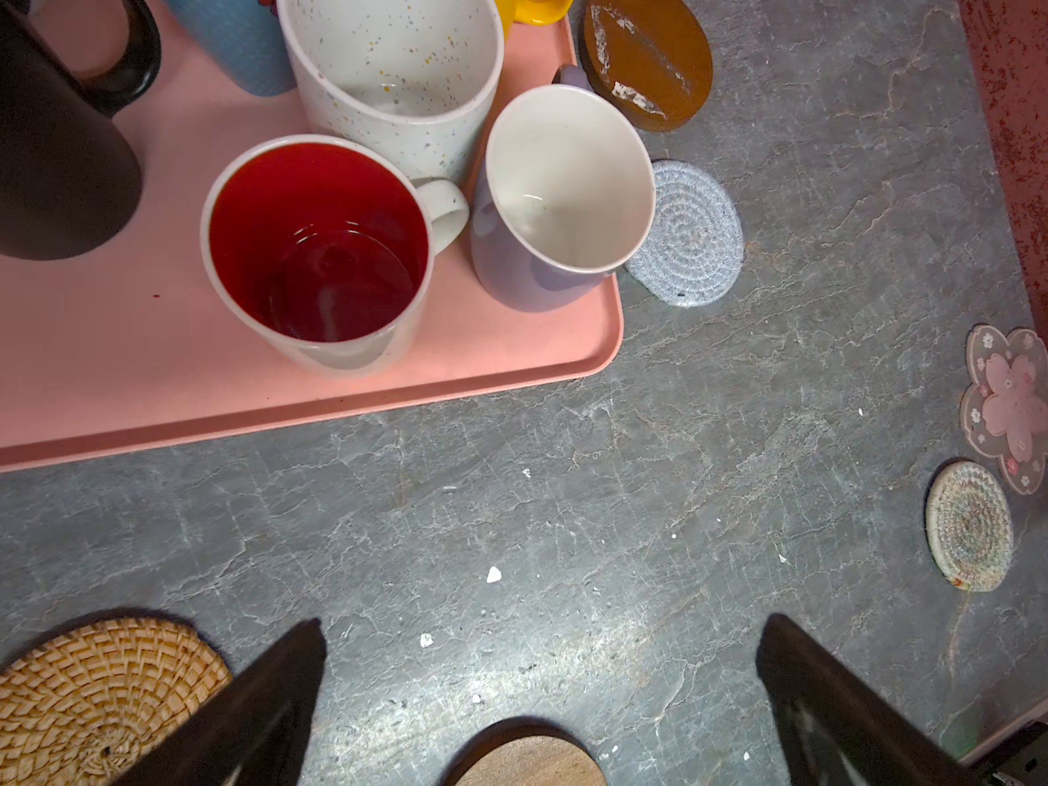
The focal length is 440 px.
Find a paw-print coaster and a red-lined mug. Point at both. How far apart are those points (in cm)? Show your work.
Paw-print coaster: at (1015, 427), depth ~ 43.2 cm
Red-lined mug: at (325, 236), depth ~ 24.5 cm
Difference in the image plane ~ 59.3 cm
Depth difference = 43.2 - 24.5 = 18.7 cm
Total distance = sqrt(difference in the image plane**2 + depth difference**2) = sqrt(59.3**2 + 18.7**2) = 62.2 cm
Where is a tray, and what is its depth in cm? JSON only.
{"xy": [85, 355], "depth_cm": 21.4}
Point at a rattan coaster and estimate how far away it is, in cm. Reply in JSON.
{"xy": [967, 509], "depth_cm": 39.0}
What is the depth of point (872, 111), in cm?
41.9
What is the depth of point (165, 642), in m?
0.210
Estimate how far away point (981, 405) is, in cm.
42.0
